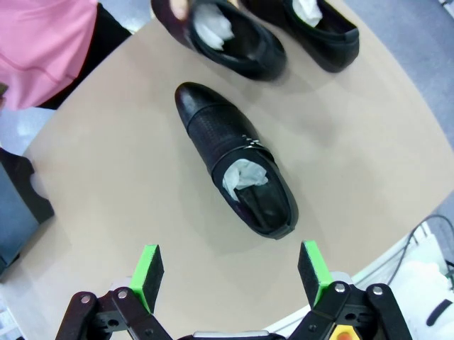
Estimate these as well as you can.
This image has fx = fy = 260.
the lone shoe width estimate = 7 cm
depth reading for the lone shoe = 32 cm
